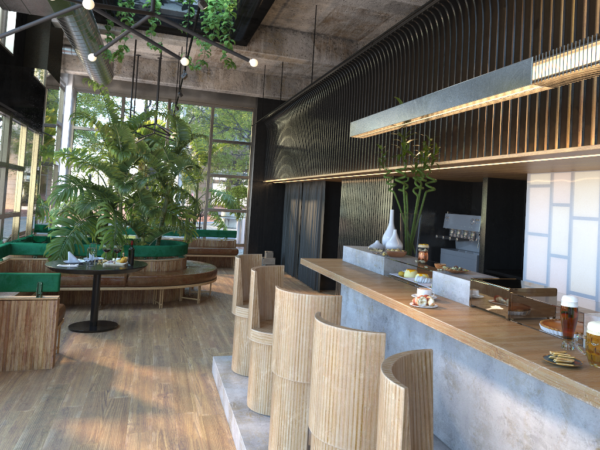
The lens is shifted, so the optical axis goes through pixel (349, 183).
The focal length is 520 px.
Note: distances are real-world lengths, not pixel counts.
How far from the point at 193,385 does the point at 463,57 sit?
3.65 metres

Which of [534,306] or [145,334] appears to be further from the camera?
[145,334]

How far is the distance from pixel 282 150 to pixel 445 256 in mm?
5167

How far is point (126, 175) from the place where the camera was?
8143 mm

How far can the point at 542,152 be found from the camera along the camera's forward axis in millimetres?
3452

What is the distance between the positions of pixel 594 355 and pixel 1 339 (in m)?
4.77

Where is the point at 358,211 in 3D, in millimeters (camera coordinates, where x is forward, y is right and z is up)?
(7987, 134, -436)

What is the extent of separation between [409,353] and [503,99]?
1.87m

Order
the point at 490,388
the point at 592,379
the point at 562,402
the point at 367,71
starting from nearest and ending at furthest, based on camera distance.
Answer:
1. the point at 592,379
2. the point at 562,402
3. the point at 490,388
4. the point at 367,71

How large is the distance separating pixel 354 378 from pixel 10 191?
272 inches

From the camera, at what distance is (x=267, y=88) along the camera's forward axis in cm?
1183

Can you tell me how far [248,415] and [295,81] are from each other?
30.9 feet

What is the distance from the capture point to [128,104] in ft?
38.1

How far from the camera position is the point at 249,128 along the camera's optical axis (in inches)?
494

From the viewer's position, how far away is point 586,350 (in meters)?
2.04

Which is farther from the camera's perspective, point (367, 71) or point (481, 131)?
point (367, 71)

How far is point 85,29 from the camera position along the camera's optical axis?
6280mm

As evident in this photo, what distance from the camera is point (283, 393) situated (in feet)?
9.58

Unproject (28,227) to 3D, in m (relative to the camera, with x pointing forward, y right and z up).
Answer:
(7.21, -4.45, -0.61)

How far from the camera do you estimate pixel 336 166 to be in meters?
7.52

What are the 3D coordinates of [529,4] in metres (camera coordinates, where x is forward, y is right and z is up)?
(3.78, 1.31, 1.30)

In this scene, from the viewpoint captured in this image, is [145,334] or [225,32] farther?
[225,32]

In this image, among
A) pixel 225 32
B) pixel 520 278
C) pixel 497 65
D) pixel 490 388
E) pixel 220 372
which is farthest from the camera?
pixel 225 32
